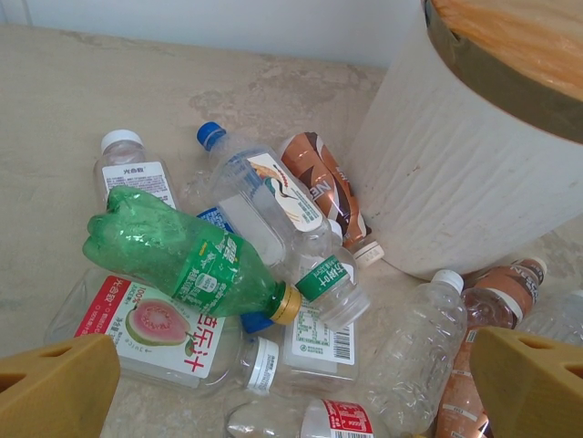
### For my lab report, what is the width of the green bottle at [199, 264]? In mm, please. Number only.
56

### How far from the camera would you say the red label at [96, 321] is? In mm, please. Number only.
240

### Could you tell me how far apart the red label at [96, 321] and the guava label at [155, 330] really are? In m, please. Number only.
0.04

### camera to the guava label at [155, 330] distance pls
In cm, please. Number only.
25

